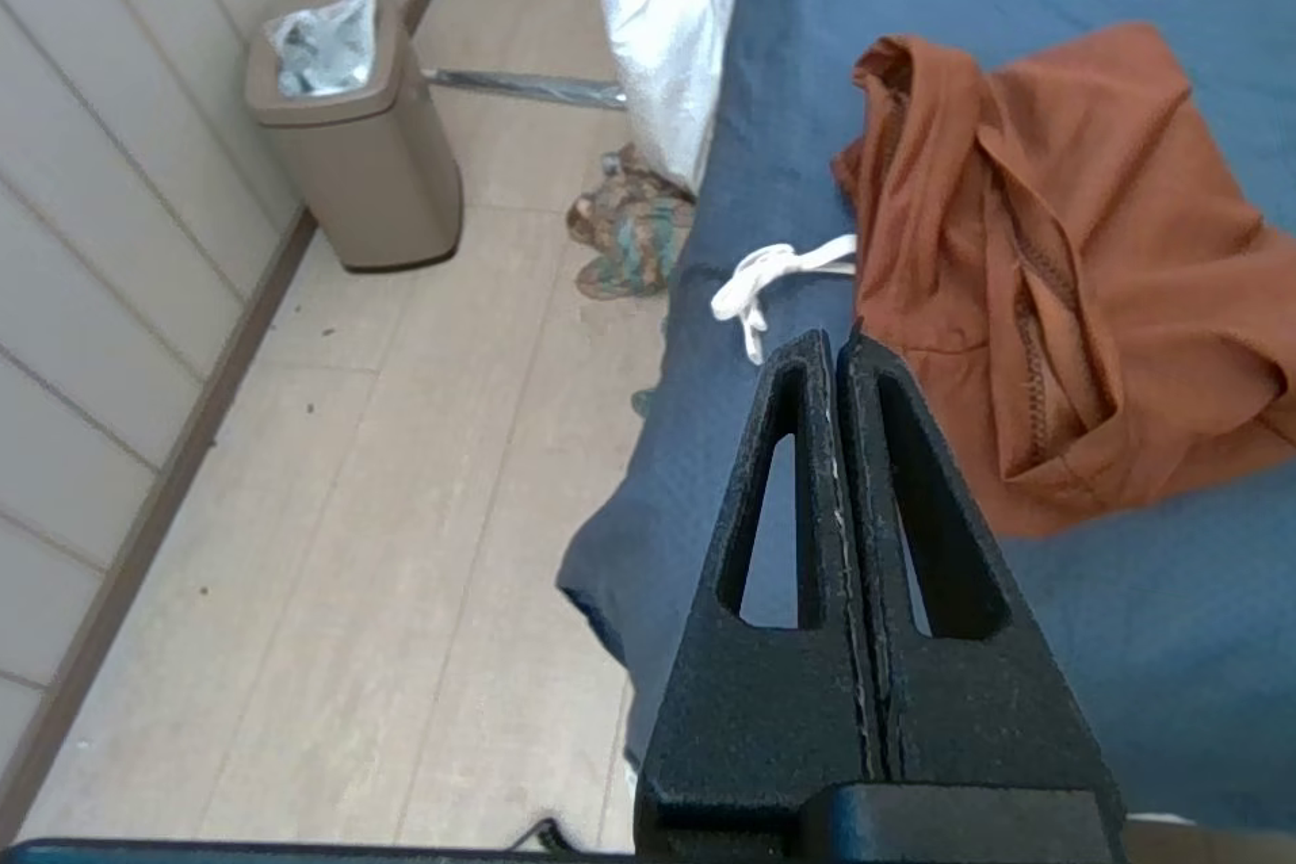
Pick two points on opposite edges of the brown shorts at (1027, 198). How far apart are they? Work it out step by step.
True size ≈ 26.6 cm
Opposite edges: (924, 42), (1216, 482)
Size in the image = √((1216 − 924)² + (482 − 42)²) = 528 px
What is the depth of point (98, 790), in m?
0.95
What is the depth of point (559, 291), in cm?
124.2
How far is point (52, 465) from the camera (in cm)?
92.9
